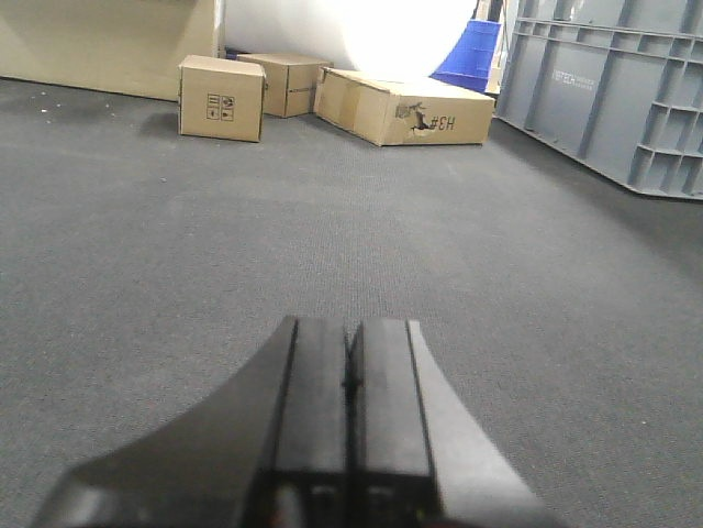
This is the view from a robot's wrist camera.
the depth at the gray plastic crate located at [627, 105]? About 83.8 centimeters.
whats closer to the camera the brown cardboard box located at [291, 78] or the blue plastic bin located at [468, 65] The brown cardboard box.
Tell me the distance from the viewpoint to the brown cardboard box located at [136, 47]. About 96.4 centimeters.
